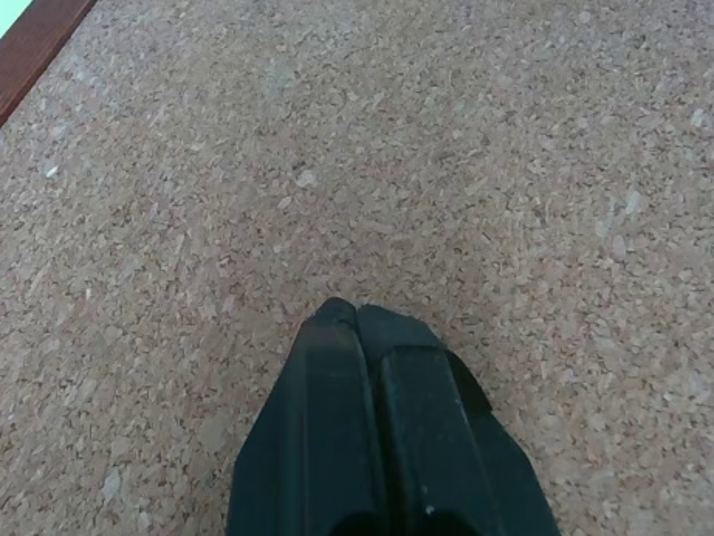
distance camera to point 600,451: 9.2 cm
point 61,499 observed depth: 9.3 cm
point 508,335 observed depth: 10.3 cm
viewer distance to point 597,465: 9.1 cm
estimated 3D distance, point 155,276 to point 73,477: 3.9 cm
